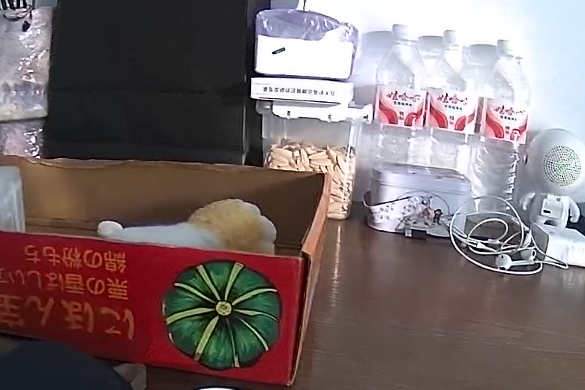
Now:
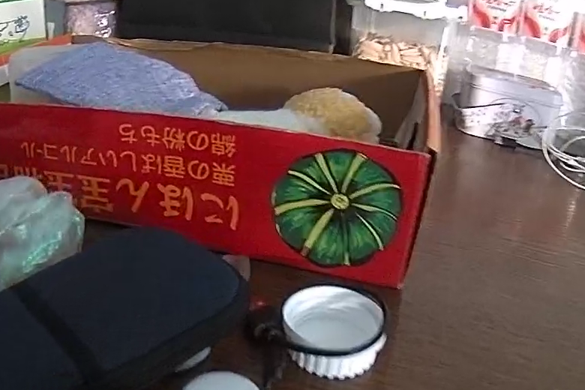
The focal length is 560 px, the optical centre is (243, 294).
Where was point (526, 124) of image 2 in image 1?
[435, 214]
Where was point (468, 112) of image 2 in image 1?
[377, 208]
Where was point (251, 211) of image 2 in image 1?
[145, 321]
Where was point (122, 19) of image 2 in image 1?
[48, 136]
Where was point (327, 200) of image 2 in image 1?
[212, 308]
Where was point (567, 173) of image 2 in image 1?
[476, 257]
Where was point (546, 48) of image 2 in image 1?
[454, 136]
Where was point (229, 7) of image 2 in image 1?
[146, 123]
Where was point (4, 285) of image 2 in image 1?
out of view
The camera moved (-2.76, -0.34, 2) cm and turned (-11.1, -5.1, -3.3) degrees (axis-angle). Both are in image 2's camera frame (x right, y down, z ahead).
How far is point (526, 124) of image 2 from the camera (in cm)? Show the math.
Match in image 1: (435, 214)
Lens distortion: too large to triangulate
Estimated depth ≈ 48.7 cm
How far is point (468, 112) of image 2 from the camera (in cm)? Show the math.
Match in image 1: (377, 208)
Lens distortion: too large to triangulate
Estimated depth ≈ 50.0 cm
